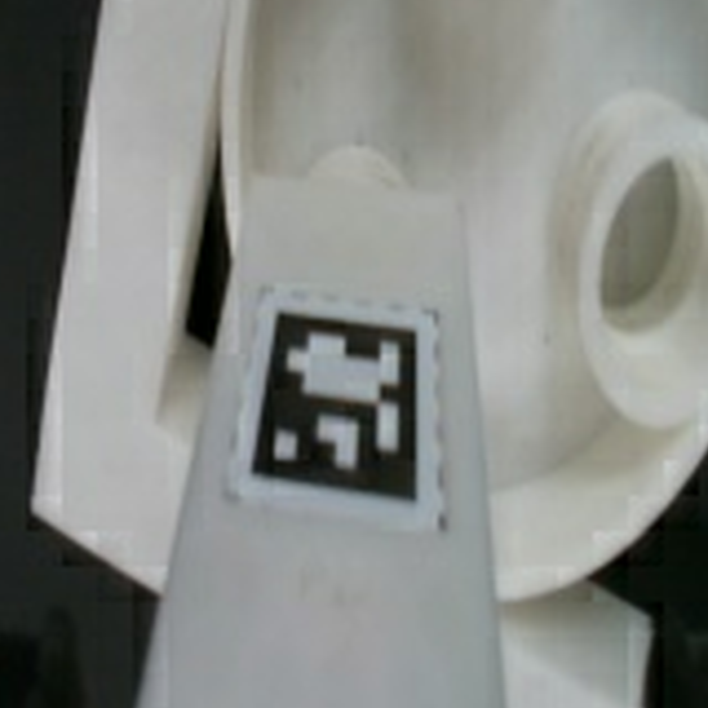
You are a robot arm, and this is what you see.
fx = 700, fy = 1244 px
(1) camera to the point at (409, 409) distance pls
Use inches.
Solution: Its depth is about 3.5 inches.
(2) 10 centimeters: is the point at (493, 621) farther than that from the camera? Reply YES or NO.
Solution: NO
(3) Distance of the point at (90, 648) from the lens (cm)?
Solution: The camera is 17.7 centimeters from the point at (90, 648).
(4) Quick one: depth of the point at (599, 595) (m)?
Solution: Roughly 0.168 meters from the viewpoint.
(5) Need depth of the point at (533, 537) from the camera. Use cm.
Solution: About 14.4 centimeters.
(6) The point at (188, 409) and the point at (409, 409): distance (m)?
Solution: 0.067 meters
